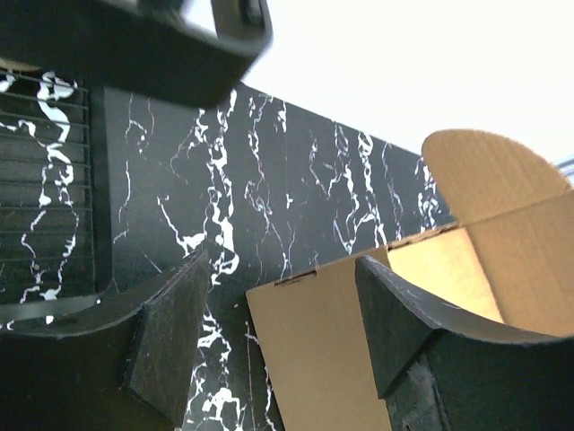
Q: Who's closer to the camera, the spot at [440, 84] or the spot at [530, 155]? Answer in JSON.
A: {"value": "spot at [530, 155]"}
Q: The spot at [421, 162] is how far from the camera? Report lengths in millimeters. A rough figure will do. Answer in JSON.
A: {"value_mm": 541}
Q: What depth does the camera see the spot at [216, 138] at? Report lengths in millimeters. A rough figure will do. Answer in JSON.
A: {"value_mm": 346}
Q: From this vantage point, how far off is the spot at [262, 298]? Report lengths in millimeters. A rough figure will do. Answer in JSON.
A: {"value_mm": 285}
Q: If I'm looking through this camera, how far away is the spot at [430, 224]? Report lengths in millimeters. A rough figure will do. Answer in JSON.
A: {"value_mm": 500}
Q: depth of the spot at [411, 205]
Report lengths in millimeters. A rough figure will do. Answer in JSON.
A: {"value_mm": 490}
